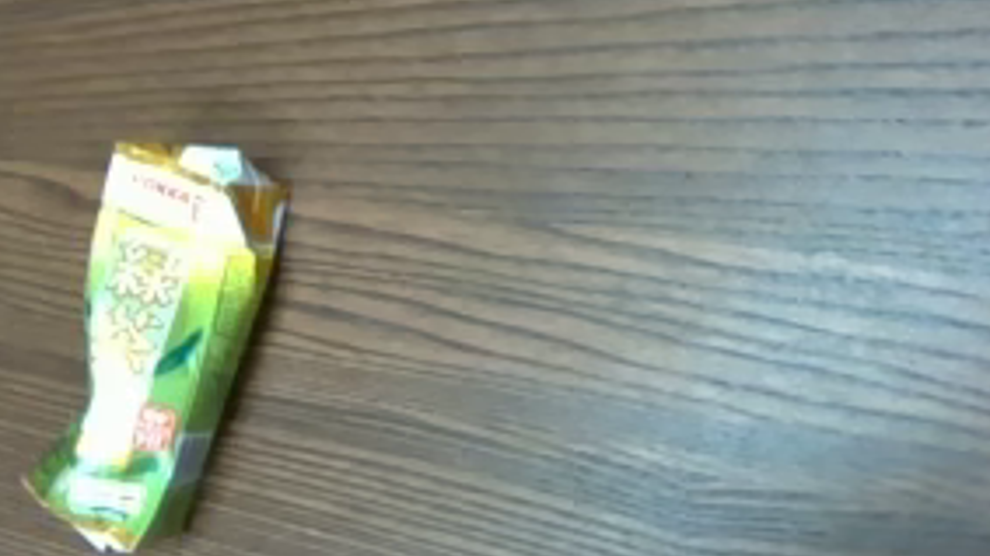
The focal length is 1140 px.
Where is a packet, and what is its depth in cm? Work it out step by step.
Pixel: (194, 208)
Opposite edges: (102, 545), (210, 147)
Size in the image = √((210 − 102)² + (545 − 147)²) = 412 px
Actual size ≈ 13.9 cm
Distance from the camera = focal length × actual size ÷ size in the image = 1140 × 13.9 ÷ 412 = 38.5 cm
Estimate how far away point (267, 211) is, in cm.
40.0
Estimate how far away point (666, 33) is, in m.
0.372
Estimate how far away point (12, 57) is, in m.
0.465
